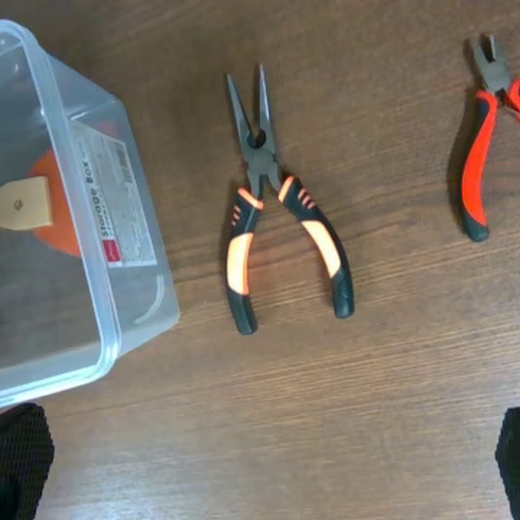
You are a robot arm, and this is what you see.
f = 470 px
**Quick check: fingertips to the red-handled pliers located at 506,88, along the approach axis, how far in cm?**
19.8 centimeters

**Horizontal and vertical move so the jaws point at the red-handled pliers located at 506,88 in cm?**
right by 12.6 centimeters, up by 5.0 centimeters

